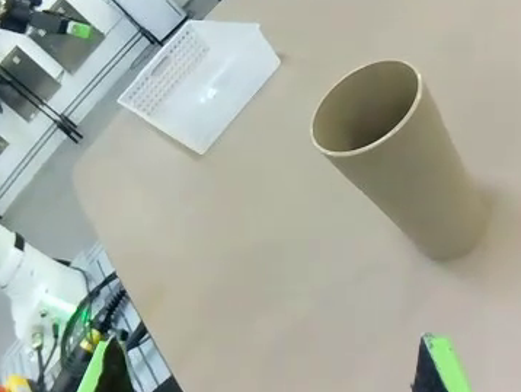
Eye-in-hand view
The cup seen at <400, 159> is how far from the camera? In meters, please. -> ~0.328 m.
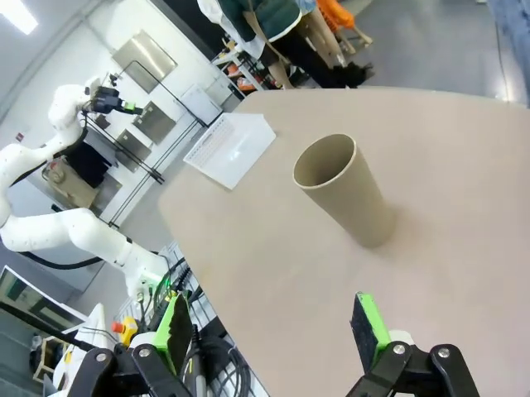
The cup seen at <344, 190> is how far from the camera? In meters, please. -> ~0.323 m.
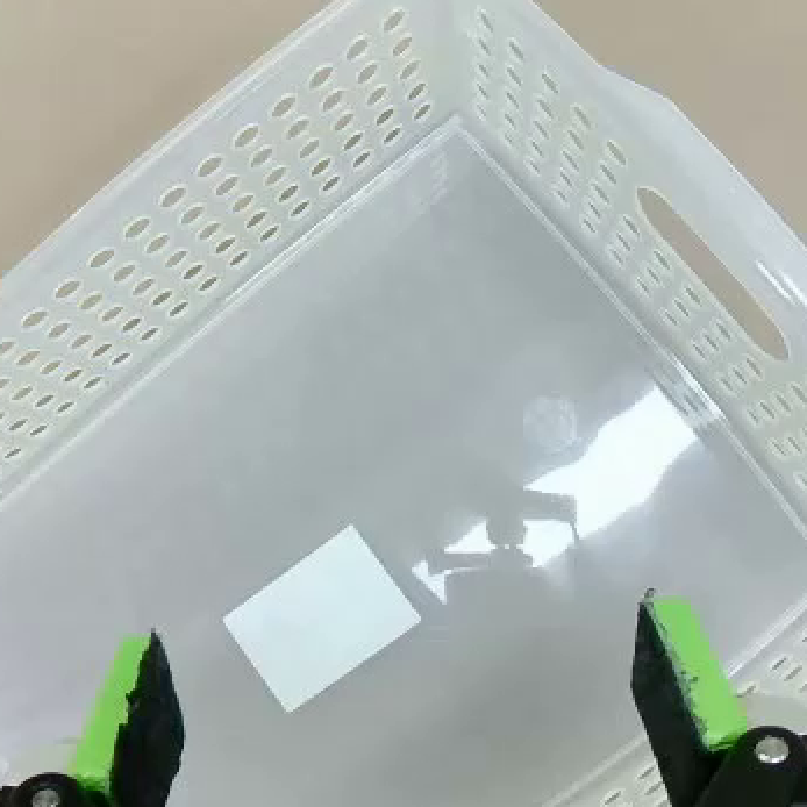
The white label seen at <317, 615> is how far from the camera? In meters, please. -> ~0.242 m.
